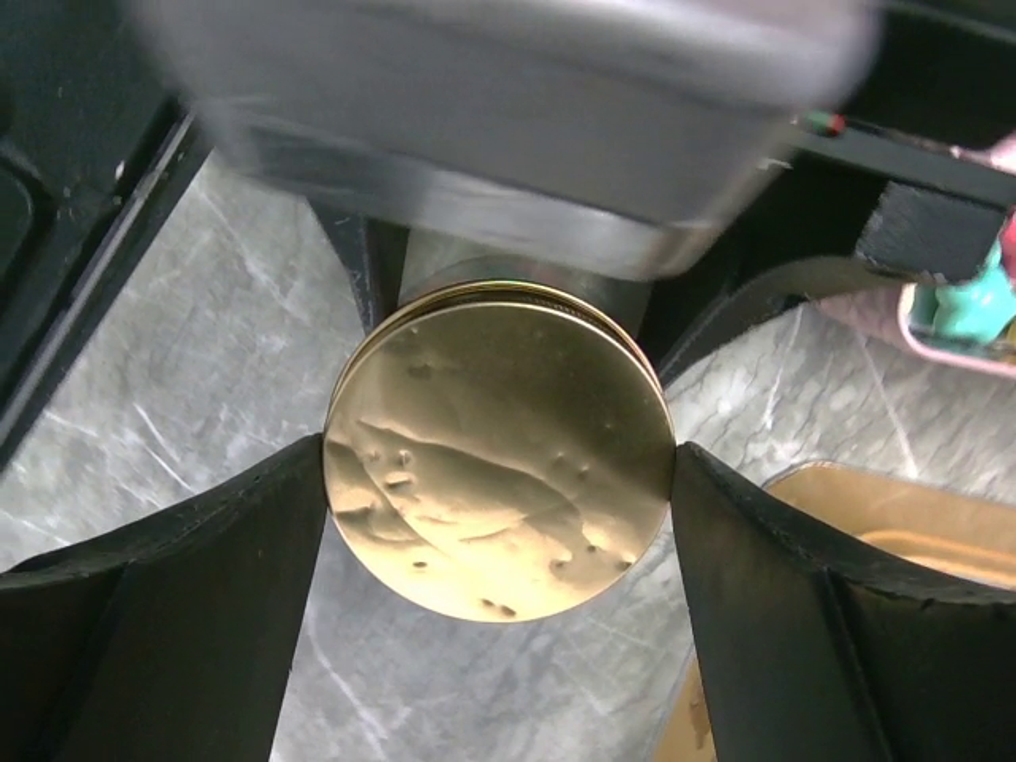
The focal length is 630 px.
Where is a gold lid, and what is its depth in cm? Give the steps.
Pixel: (499, 435)
Opposite edges: (326, 437), (671, 466)
Size in the image = √((671 − 326)² + (466 − 437)²) = 346 px
Physical size ≈ 7.8 cm
Depth = focal length × physical size ÷ size in the image = 630 × 7.8 ÷ 346 = 14.2 cm
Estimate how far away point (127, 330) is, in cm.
20.5
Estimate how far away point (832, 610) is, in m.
0.071
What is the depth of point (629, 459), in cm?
14.1
